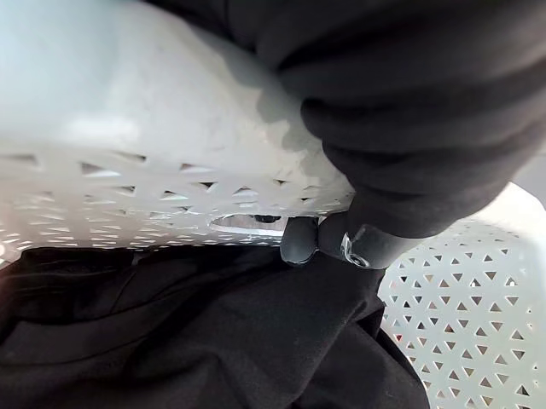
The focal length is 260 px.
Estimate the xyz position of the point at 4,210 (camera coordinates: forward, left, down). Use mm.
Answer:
(96, 103, -2)

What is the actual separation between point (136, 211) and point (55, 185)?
0.030m

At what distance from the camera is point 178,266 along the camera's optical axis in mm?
158

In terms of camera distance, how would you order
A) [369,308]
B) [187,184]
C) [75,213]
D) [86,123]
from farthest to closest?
[369,308] → [75,213] → [187,184] → [86,123]

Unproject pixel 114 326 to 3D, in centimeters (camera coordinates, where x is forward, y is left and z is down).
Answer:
(13.7, 8.7, 5.9)

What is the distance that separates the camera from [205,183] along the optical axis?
83mm

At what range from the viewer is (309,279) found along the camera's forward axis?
0.451 ft

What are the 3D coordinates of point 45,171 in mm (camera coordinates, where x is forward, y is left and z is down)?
(71, 64, -12)

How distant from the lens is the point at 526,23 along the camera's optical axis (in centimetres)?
3.3

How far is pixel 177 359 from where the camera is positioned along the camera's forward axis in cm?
12.0

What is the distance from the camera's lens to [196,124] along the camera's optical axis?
60mm

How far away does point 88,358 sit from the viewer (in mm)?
134

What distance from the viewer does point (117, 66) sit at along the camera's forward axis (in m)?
0.048

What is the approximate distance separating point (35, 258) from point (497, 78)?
225mm

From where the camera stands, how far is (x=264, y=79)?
0.058 m

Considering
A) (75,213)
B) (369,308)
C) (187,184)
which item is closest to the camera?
(187,184)

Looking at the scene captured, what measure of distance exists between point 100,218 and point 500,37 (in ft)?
0.454

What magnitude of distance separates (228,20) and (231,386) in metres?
0.130

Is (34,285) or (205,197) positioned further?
(34,285)

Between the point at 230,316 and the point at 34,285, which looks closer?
the point at 230,316

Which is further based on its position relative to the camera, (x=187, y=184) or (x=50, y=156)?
(x=187, y=184)

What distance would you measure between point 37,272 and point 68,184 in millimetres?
120
